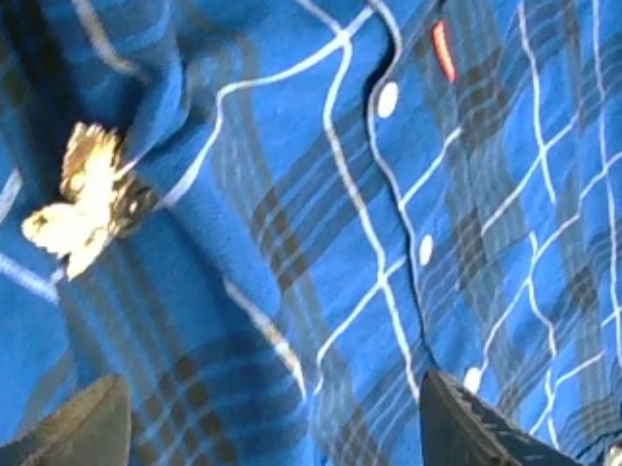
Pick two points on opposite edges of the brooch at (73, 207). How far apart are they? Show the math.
Actual span ≈ 3.1 cm
Opposite edges: (37, 246), (125, 154)
Apparent span = √((125 − 37)² + (246 − 154)²) = 127 px
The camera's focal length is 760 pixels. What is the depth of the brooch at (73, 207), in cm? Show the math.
Distance from the camera = focal length × actual span ÷ apparent span = 760 × 3.1 ÷ 127 = 18.6 cm
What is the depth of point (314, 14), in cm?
23.7
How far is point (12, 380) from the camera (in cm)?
18.6
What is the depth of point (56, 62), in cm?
17.5
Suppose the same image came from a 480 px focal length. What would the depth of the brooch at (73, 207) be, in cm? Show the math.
Distance from the camera = focal length × actual span ÷ apparent span = 480 × 3.1 ÷ 127 = 11.7 cm
